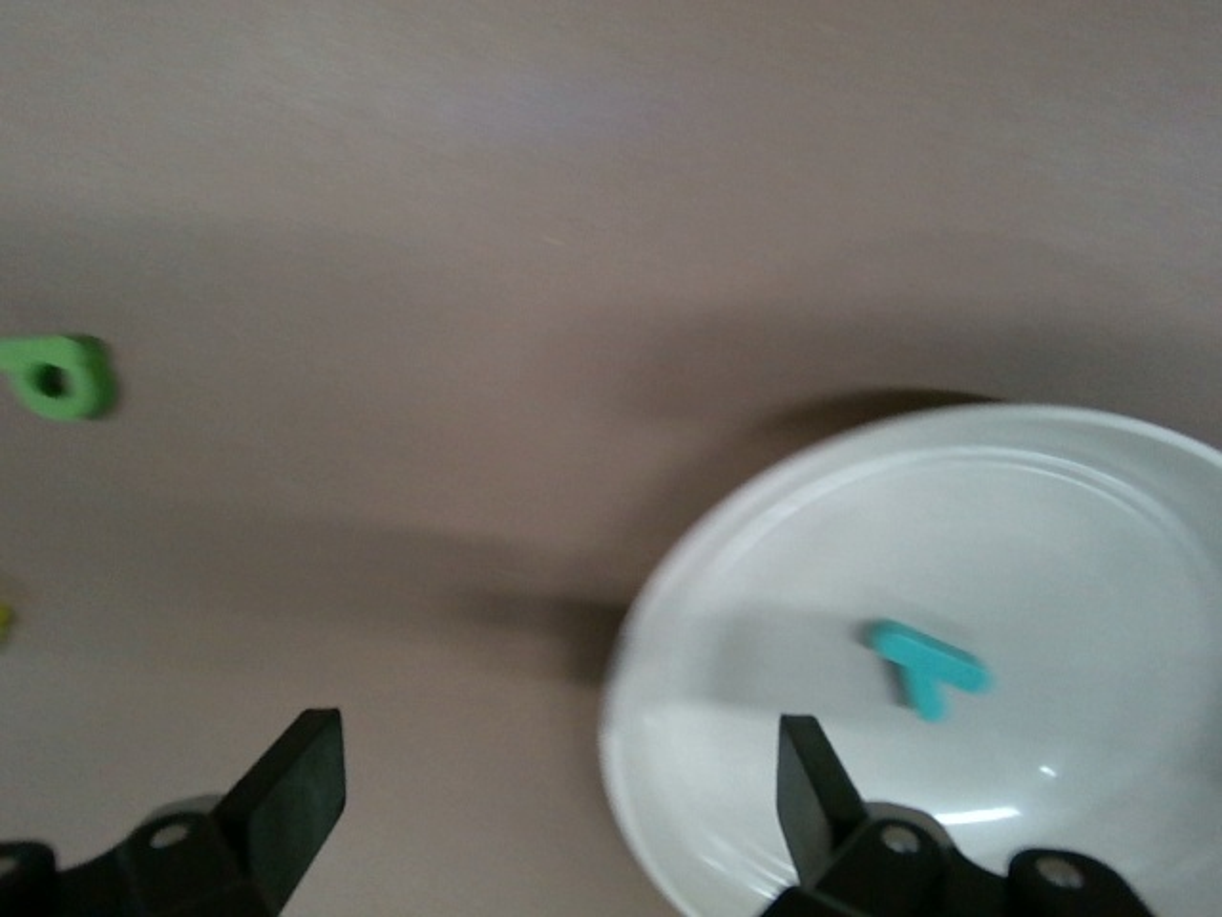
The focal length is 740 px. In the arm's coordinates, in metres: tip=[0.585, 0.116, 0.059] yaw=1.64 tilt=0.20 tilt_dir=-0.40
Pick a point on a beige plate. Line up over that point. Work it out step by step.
Beige plate: pixel (1070, 554)
Going straight down, the gripper lands at: (596, 598)
Error right in the picture ≈ 0.132 m
Error up in the picture ≈ 0.021 m
Picture right, in the arm's axes = (cos(yaw), sin(yaw)) = (cos(1.64), sin(1.64)) = (-0.069, 0.998)
Picture up, in the arm's axes = (-sin(yaw), cos(yaw)) = (-0.998, -0.069)
Move = error right × picture right + error up × picture up = 0.132 × (-0.069, 0.998) + 0.021 × (-0.998, -0.069) = (-0.030, 0.130) m
New position = tip + move = (0.585, 0.116) + (-0.030, 0.130) = (0.555, 0.246) m
Length of the move = √((-0.030)² + 0.130²) = 0.133 m
Lined up before the move (within 0.02 m)? 0.133 ≥ 0.02, so no
